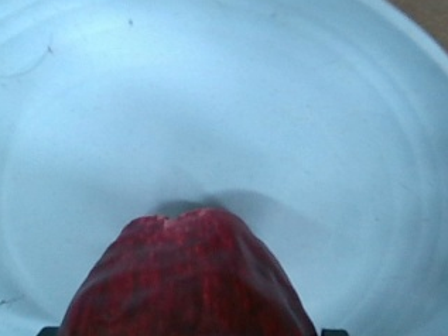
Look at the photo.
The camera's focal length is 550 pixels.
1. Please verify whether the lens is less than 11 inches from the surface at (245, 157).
yes
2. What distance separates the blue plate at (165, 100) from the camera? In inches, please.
around 6.3 inches
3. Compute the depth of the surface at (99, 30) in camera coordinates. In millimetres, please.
around 147 millimetres
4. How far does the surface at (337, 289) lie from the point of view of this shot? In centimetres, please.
around 19.6 centimetres
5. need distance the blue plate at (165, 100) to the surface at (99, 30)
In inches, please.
around 1.1 inches
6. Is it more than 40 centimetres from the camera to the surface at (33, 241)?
no
